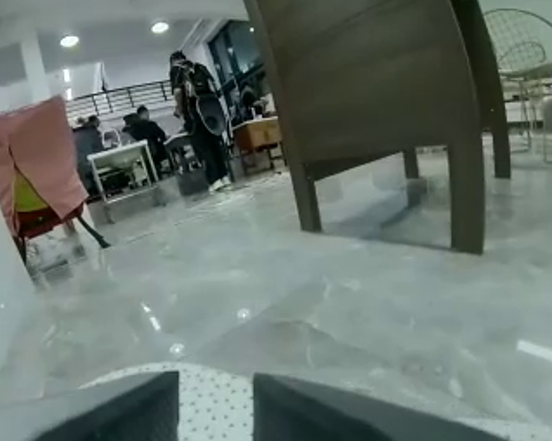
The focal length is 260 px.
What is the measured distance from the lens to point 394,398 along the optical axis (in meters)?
0.221

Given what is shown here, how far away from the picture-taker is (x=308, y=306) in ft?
1.341

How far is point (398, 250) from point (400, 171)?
1.066 metres

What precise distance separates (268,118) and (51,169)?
3.276m

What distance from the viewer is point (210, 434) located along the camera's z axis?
20.1 centimetres

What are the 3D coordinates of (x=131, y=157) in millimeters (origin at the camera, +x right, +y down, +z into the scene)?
(-1640, -774, 2712)

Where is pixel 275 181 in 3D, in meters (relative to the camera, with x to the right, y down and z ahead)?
(-0.004, -0.319, 2.159)

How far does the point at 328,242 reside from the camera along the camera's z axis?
0.659 m

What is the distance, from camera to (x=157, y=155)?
11.981ft

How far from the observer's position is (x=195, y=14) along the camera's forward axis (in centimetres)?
336.1

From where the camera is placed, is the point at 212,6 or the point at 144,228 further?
the point at 212,6

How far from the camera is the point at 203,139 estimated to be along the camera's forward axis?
2.737m

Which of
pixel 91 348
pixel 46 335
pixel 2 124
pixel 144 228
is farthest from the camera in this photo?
pixel 144 228

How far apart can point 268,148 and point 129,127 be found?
2.134 meters

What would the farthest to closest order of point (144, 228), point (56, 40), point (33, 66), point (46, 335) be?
point (56, 40)
point (33, 66)
point (144, 228)
point (46, 335)

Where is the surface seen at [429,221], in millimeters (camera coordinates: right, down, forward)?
(392, -4, 649)

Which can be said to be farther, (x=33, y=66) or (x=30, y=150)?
(x=33, y=66)

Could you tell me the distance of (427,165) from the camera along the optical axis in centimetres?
143.8

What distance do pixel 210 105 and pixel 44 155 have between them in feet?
6.464

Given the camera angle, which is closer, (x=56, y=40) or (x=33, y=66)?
(x=33, y=66)

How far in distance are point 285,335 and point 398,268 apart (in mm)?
250

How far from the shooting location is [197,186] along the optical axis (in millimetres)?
3407

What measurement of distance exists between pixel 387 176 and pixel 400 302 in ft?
3.706
